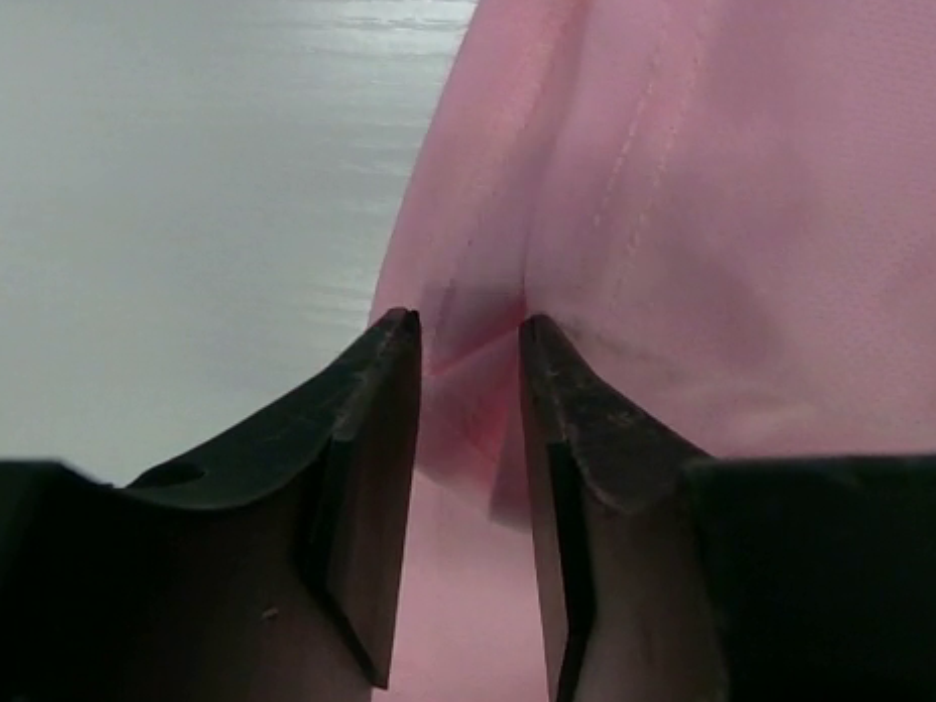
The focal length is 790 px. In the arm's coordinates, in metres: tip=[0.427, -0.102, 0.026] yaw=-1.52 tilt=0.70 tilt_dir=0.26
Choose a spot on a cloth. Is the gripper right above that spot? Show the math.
Cloth: pixel (785, 124)
Spot straight below the gripper: (467, 327)
Offset right in the image ≈ 0.054 m
Offset up in the image ≈ 0.038 m
Image right, in the arm's axes = (cos(yaw), sin(yaw)) = (cos(-1.52), sin(-1.52)) = (0.051, -0.999)
Image up, in the arm's axes = (-sin(yaw), cos(yaw)) = (0.999, 0.051)
Move = offset right × image right + offset up × image up = 0.054 × (0.051, -0.999) + 0.038 × (0.999, 0.051) = (0.041, -0.052) m
Target = tip + move = (0.427, -0.102) + (0.041, -0.052) = (0.468, -0.154) m
Distance to move = √(0.041² + (-0.052)²) = 0.066 m
Lined up (within 0.02 m)? 0.066 ≥ 0.02, so no
